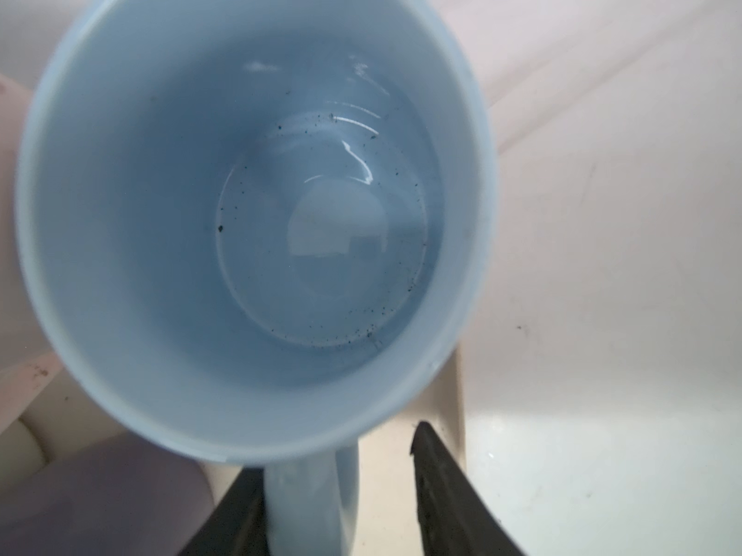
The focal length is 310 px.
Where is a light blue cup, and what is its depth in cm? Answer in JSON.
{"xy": [320, 188], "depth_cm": 13.8}
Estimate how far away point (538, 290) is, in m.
0.133
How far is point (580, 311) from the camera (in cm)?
13.2
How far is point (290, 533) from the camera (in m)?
0.066
